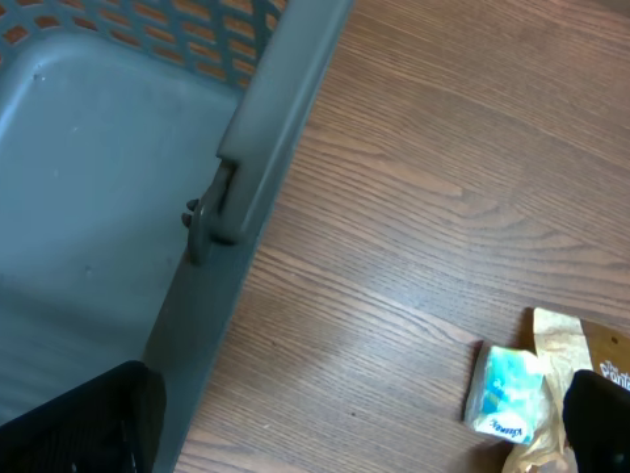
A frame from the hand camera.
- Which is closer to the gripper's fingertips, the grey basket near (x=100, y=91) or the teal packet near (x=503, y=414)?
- the teal packet
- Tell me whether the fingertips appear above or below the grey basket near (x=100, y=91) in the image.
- below
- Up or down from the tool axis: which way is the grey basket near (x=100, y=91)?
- up
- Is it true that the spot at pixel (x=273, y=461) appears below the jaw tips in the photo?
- yes
